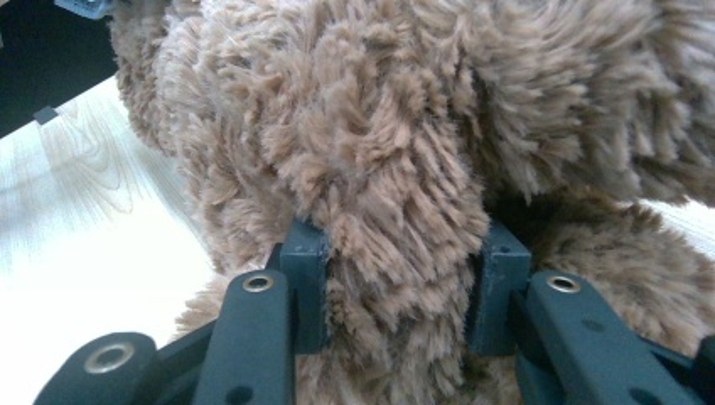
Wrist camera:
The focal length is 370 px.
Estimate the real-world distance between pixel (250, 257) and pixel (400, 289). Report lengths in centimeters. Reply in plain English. It comes to 4.5 cm.
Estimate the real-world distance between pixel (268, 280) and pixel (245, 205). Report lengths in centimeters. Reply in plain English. It comes to 3.6 cm.
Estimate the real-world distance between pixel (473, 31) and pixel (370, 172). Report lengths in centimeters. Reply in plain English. It comes to 3.5 cm.
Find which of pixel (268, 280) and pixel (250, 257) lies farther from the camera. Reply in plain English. Pixel (250, 257) is deeper.
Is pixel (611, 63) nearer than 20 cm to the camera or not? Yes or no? Yes
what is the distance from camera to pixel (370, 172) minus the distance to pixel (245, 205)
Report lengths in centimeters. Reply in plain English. Just about -2.3 cm.
